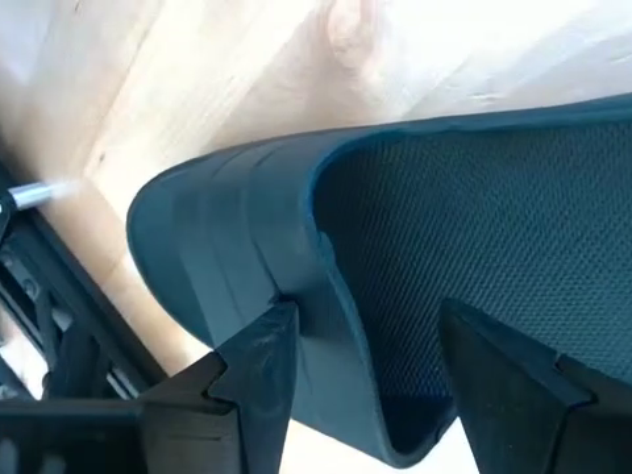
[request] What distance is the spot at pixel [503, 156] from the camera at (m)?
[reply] 0.106 m
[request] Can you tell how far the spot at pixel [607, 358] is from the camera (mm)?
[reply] 106 mm
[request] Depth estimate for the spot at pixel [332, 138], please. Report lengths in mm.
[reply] 109 mm
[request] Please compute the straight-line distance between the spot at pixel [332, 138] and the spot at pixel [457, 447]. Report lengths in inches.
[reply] 4.9 in
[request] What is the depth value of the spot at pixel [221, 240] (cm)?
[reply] 12.9 cm
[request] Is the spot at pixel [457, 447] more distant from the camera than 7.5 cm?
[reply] yes
